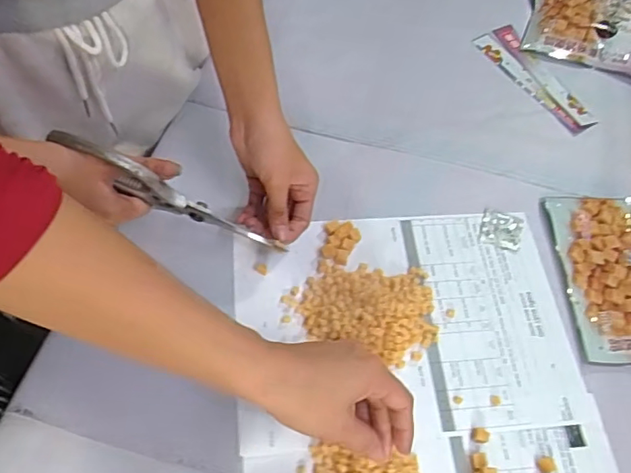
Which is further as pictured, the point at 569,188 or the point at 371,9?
the point at 371,9

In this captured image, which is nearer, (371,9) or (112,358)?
(112,358)

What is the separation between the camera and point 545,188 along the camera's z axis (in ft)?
1.885

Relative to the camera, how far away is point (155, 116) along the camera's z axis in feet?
1.778

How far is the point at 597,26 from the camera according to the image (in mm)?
686

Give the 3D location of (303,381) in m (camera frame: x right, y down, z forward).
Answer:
(-0.007, 0.084, 0.308)

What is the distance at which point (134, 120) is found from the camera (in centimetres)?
51.7

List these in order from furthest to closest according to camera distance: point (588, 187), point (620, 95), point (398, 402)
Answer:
point (620, 95) > point (588, 187) > point (398, 402)

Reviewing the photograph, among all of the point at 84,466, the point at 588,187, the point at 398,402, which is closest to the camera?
the point at 398,402

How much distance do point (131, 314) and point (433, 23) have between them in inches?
22.88

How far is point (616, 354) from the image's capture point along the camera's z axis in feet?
1.566

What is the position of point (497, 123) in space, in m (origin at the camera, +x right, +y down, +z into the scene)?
(0.212, -0.132, 0.619)

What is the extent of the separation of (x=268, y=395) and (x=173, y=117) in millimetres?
371

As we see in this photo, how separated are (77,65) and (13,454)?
0.297 m

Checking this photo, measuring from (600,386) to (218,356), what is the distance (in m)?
0.350

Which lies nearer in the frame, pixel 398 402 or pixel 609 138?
pixel 398 402

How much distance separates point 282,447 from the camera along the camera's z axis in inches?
16.35

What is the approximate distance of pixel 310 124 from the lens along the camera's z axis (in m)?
0.586

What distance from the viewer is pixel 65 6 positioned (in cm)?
37.4

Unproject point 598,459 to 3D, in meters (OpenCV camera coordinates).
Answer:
(0.230, 0.181, 0.432)

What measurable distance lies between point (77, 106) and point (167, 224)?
5.25 inches

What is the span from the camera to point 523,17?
0.717 metres

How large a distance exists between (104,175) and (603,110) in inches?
22.35
